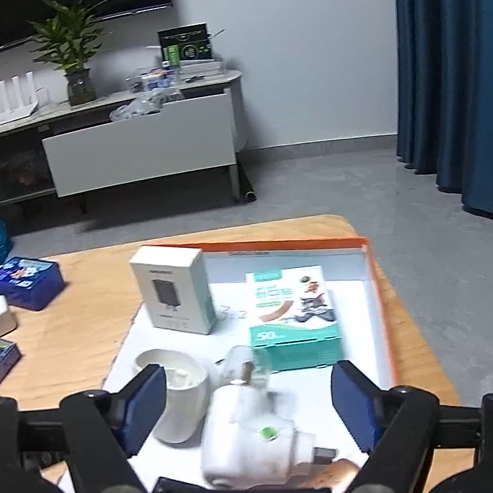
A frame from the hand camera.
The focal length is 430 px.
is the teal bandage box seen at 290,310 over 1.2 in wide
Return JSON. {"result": true}
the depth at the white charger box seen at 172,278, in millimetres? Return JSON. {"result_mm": 354}
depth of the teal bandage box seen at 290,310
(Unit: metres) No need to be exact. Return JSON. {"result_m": 0.35}
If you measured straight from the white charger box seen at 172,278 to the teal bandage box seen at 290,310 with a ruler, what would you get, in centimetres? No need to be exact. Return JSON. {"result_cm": 10}
